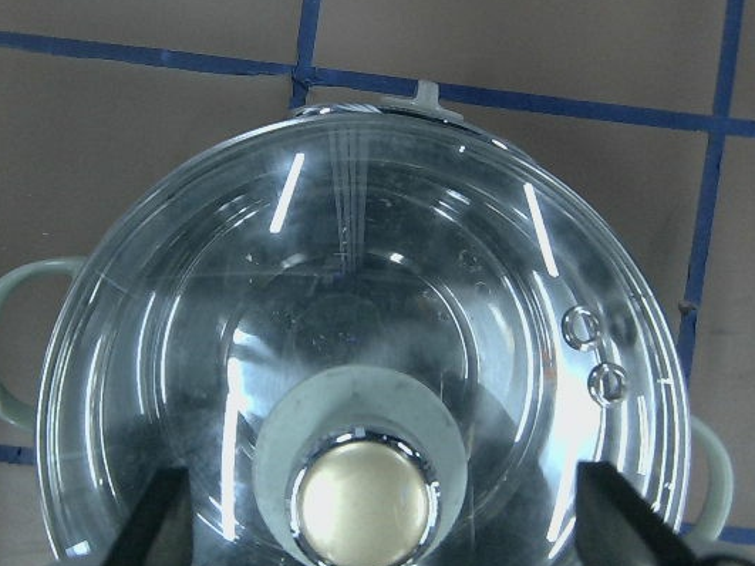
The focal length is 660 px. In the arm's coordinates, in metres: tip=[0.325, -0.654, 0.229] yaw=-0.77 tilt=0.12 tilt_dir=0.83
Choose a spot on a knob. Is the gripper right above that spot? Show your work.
Knob: pixel (363, 505)
Spot straight below the gripper: (373, 450)
Offset right in the image ≈ -0.003 m
Offset up in the image ≈ -0.016 m
Image right, in the arm's axes = (cos(yaw), sin(yaw)) = (cos(-0.77), sin(-0.77)) = (0.718, -0.696)
Image up, in the arm's axes = (-sin(yaw), cos(yaw)) = (0.696, 0.718)
Move = offset right * image right + offset up * image up = -0.003 * (0.718, -0.696) + (-0.016) * (0.696, 0.718) = (-0.013, -0.009) m
New position = tip + move = (0.325, -0.654) + (-0.013, -0.009) = (0.312, -0.663) m
Length of the move = sqrt((-0.013)^2 + (-0.009)^2) = 0.016 m
Lined up (within 0.02 m)? 0.016 < 0.02, so yes
